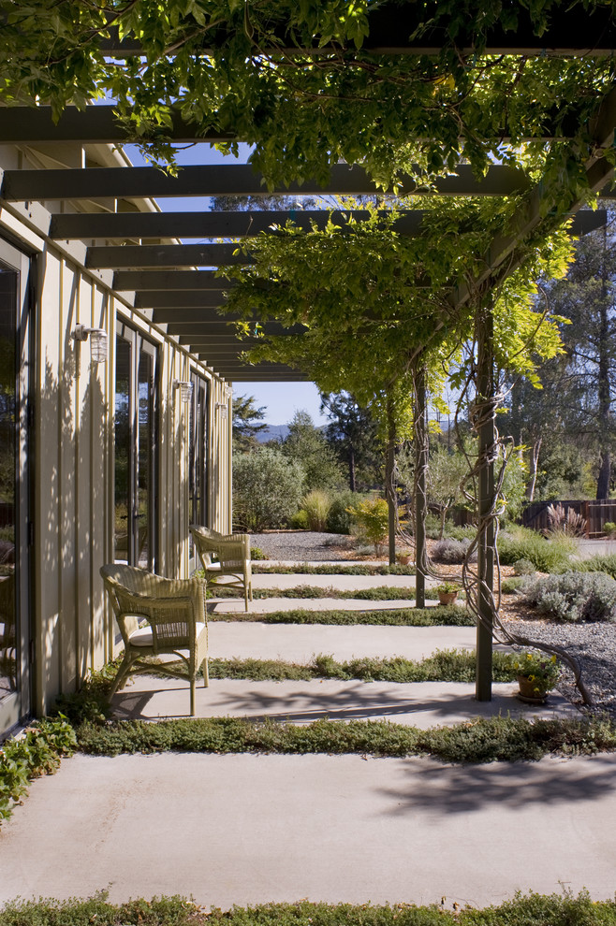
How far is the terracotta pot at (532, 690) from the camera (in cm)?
430.9
